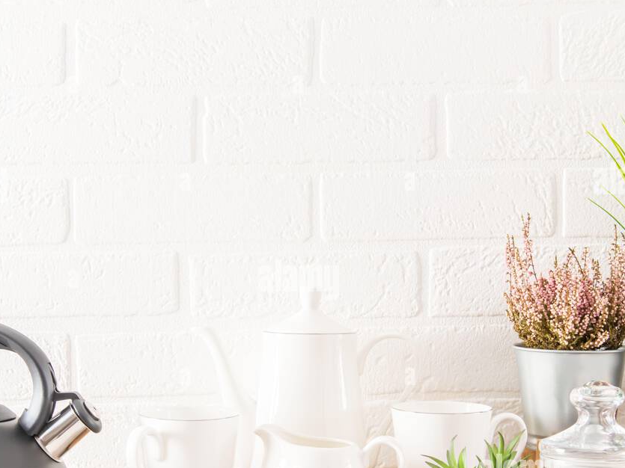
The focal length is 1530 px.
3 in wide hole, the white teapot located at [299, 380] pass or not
no

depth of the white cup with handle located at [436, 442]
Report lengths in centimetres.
143.6 cm

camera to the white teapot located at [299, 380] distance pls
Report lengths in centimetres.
146.7 cm

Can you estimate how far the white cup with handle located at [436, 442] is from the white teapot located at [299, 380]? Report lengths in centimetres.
14.3 cm

